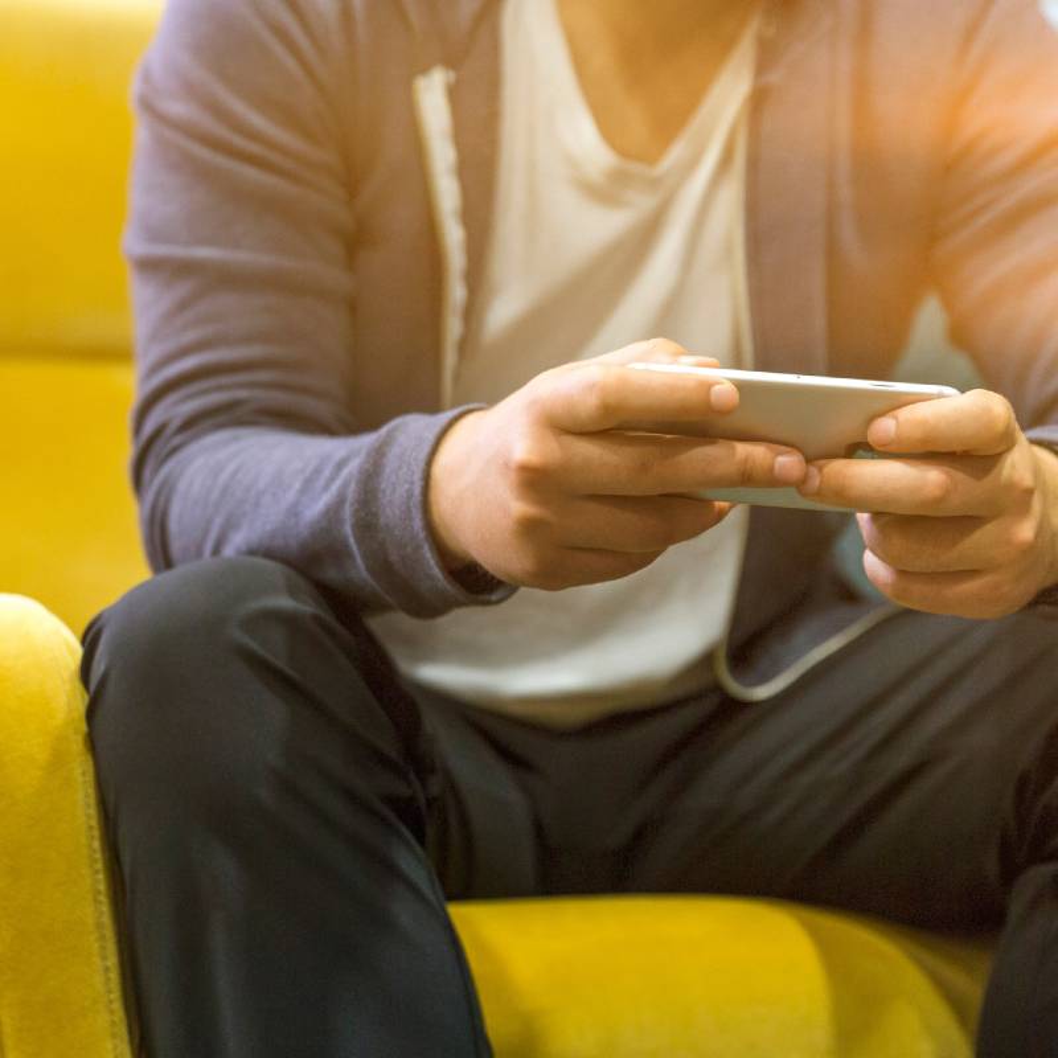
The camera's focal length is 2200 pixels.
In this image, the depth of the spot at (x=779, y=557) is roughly 1298 millimeters.
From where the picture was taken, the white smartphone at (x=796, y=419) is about 941 millimeters away.
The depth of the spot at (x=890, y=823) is 1168 millimeters.
